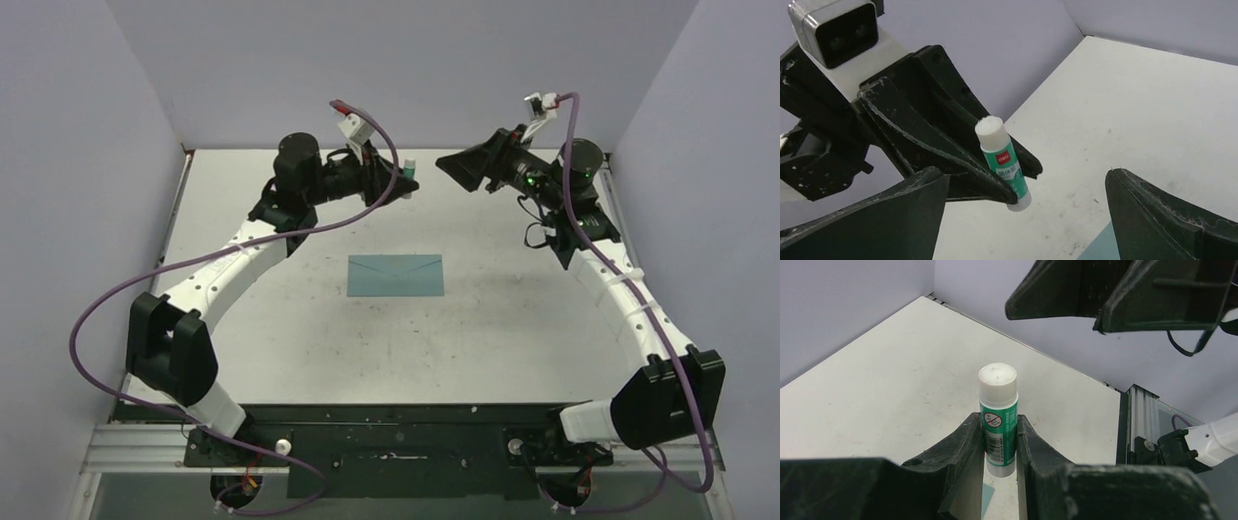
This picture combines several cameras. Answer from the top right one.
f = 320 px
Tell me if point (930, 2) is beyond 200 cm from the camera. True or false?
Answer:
False
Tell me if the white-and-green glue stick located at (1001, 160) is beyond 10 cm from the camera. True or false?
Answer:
True
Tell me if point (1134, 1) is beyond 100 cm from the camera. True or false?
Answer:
False
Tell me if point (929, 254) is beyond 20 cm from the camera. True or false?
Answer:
False
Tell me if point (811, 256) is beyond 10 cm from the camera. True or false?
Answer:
False
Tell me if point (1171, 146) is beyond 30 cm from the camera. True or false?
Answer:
True
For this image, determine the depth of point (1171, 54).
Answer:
67.0 cm
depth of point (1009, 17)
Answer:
83.0 cm
